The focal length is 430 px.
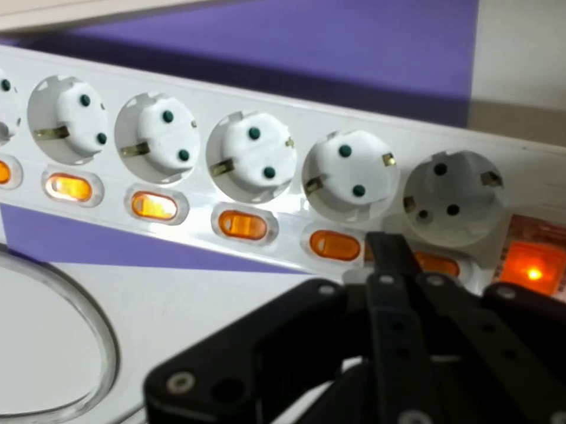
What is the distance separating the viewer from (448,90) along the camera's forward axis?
0.195m

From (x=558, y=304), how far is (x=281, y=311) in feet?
0.241

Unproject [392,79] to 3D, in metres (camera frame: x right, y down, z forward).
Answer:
(0.051, -0.062, 0.199)

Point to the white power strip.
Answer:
(555, 171)

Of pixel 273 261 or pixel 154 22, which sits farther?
pixel 154 22

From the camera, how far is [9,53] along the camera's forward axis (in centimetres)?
19.4

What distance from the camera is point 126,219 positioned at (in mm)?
206

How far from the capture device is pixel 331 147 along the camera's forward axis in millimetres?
187

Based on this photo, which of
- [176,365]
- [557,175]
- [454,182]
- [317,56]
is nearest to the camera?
[176,365]

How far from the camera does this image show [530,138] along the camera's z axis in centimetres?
19.2

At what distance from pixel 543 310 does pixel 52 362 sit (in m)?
0.285

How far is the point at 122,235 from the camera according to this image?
250mm

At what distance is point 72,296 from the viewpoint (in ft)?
0.862

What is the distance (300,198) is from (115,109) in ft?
0.289

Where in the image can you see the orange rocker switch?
(438, 264)

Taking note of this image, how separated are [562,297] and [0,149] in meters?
0.254

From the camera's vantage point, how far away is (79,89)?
210mm

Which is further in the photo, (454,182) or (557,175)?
(454,182)

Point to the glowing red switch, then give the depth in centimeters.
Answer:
[534, 268], 16.9 centimeters

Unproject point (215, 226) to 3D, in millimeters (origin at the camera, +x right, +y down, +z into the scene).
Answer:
(-30, 6, 196)
